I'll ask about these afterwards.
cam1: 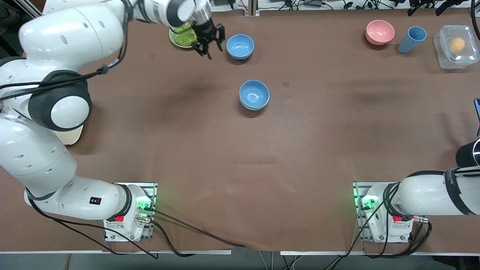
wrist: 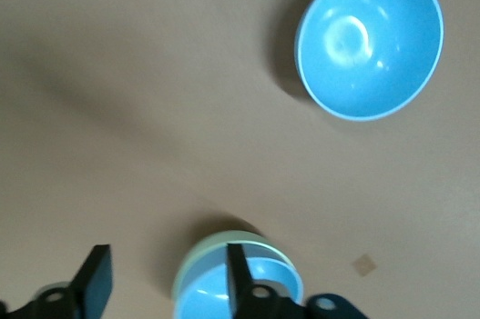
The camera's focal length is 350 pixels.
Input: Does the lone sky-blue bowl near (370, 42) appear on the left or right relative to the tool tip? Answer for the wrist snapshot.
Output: right
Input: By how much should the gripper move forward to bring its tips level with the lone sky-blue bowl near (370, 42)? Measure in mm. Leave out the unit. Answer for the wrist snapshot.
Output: 197
